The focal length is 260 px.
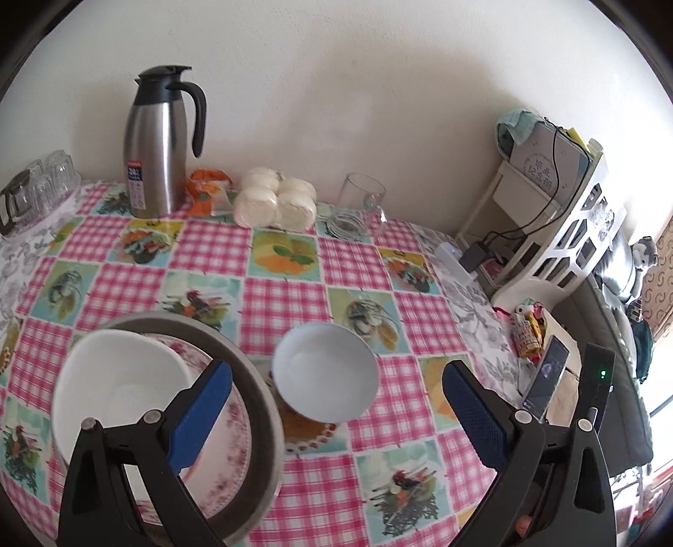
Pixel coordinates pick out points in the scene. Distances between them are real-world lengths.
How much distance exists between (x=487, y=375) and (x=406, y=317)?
0.628 ft

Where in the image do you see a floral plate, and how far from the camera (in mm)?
[227, 463], 172 mm

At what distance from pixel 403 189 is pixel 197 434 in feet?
2.178

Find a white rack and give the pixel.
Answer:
(560,235)

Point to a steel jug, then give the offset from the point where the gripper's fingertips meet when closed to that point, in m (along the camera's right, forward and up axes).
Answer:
[158,143], offset (-0.284, 0.162, 0.270)

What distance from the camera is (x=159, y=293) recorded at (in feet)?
0.969

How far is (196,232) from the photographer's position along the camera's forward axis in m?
0.387

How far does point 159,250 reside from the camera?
1.113 ft

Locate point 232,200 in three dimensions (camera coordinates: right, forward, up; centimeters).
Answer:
(-19.0, 43.3, 16.5)

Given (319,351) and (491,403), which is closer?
(491,403)

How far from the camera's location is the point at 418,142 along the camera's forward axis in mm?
519

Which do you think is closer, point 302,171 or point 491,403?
point 491,403

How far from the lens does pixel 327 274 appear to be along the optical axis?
1.367 ft

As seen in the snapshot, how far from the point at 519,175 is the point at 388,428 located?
2.097 feet

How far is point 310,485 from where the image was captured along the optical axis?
21.0 cm

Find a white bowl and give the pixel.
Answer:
(114, 387)

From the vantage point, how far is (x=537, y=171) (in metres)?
0.429

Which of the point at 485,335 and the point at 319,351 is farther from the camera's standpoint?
the point at 485,335

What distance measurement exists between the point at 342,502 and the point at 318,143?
24.45 inches

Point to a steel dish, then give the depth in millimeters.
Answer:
(253,404), 206 millimeters

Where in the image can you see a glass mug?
(364,202)

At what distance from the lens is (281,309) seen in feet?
1.145

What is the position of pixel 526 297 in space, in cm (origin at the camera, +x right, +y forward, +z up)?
(51.4, 55.6, -2.3)
